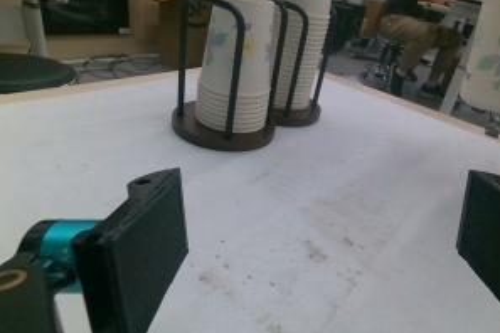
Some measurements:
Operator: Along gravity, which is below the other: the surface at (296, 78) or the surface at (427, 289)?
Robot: The surface at (427, 289).
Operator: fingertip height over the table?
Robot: Approx. 0.100 metres.
